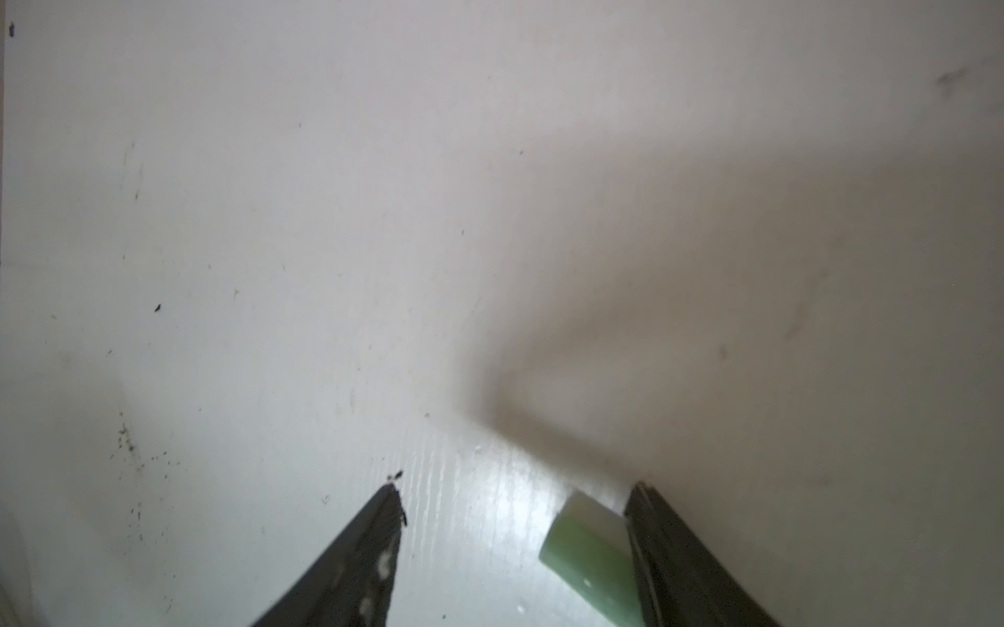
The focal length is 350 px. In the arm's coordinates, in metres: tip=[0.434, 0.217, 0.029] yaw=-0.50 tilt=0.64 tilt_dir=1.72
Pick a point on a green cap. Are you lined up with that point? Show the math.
Green cap: at (587, 547)
Spot straight below the gripper: (536, 474)
Error right in the picture: about 0.018 m
Error up in the picture: about -0.013 m
Picture right, in the arm's axes = (cos(yaw), sin(yaw)) = (cos(-0.50), sin(-0.50)) = (0.878, -0.479)
Picture up, in the arm's axes = (-sin(yaw), cos(yaw)) = (0.479, 0.878)
Move = error right * picture right + error up * picture up = 0.018 * (0.878, -0.479) + (-0.013) * (0.479, 0.878) = (0.010, -0.020) m
New position = tip + move = (0.434, 0.217) + (0.010, -0.020) = (0.444, 0.197) m
Length of the move = sqrt(0.010^2 + (-0.020)^2) = 0.022 m
Lined up (within 0.02 m)? 0.022 >= 0.02, so no
